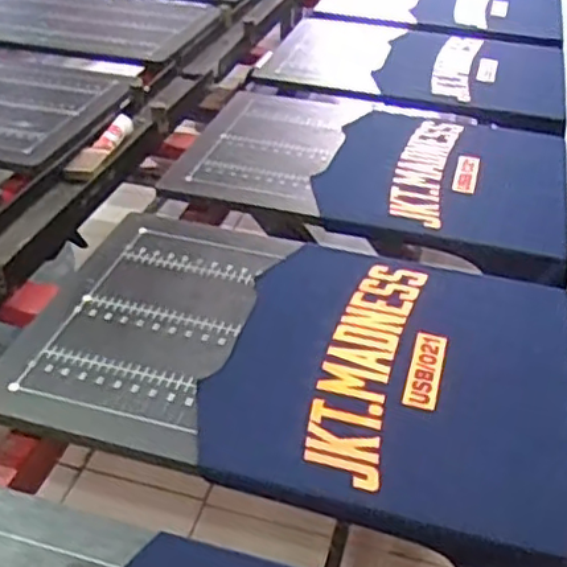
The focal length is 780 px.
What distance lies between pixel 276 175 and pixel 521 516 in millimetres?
709

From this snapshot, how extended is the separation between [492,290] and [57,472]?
57.4 centimetres

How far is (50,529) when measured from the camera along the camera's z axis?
26.55 inches

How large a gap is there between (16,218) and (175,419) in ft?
1.74

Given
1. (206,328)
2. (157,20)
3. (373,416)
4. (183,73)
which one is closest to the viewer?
(373,416)

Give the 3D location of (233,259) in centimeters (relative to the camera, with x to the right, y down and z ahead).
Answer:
(-6.7, -3.2, 103.3)

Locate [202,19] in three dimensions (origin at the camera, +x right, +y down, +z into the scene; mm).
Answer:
(-197, -647, 1881)

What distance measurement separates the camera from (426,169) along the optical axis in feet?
4.27

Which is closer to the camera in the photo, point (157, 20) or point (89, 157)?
point (89, 157)

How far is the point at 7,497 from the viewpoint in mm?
696

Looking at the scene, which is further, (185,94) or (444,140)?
(185,94)

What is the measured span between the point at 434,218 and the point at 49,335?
57.6 centimetres

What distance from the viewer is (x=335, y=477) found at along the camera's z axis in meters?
0.74

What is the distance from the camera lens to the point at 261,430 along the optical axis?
79.0 cm

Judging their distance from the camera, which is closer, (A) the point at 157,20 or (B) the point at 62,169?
(B) the point at 62,169

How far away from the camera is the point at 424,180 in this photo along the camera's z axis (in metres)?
1.27

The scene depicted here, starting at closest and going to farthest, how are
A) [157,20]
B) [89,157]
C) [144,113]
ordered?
[89,157]
[144,113]
[157,20]

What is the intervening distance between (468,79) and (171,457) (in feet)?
3.84

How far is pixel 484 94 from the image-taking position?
1629mm

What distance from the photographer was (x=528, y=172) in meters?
1.31

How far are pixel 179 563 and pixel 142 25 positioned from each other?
4.986 feet

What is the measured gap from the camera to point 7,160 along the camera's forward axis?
1275 millimetres

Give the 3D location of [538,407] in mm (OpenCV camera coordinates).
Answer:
(271, 132, 836)
